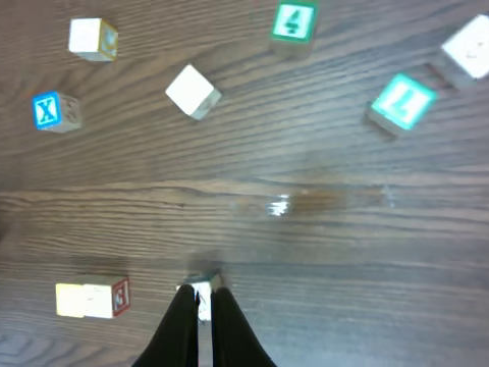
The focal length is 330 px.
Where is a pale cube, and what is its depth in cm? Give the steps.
Position in the image: (192, 92)
Opposite edges: (176, 78), (210, 109)
Apparent span = sqrt((210 - 176)^2 + (109 - 78)^2) = 46 px
Real span: about 3.8 cm
Depth = focal length * real span / apparent span = 330 * 3.8 / 46 = 27.3 cm
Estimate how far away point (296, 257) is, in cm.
27.4
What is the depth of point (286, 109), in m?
0.27
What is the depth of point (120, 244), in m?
0.33
